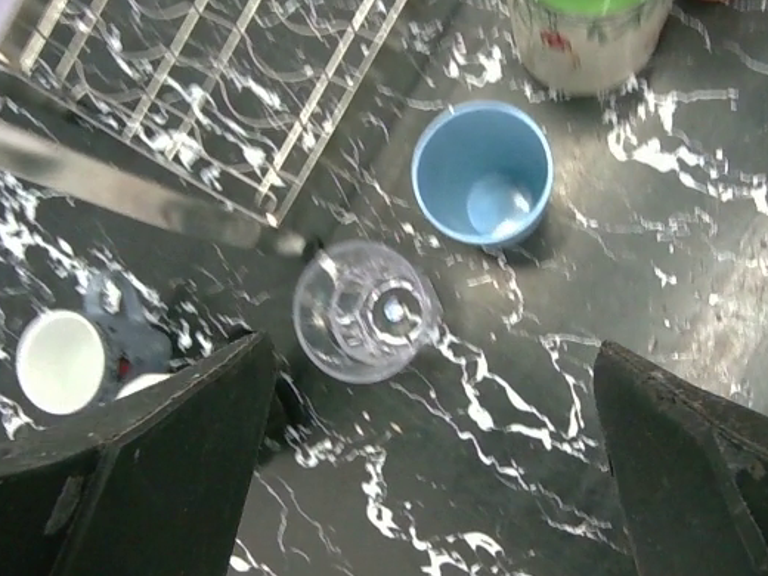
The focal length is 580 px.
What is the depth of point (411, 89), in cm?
44.2
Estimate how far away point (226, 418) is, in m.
0.117
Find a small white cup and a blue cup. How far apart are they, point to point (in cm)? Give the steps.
Small white cup: at (61, 352), depth ≈ 39.1 cm
Blue cup: at (482, 164), depth ≈ 40.0 cm
Difference across the image ≈ 31.5 cm
Depth difference = 40.0 - 39.1 = 0.9 cm
Straight-line distance = √(difference across the image² + depth difference²) = √(31.5² + 0.9²) = 31.5 cm
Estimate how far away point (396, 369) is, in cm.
41.3
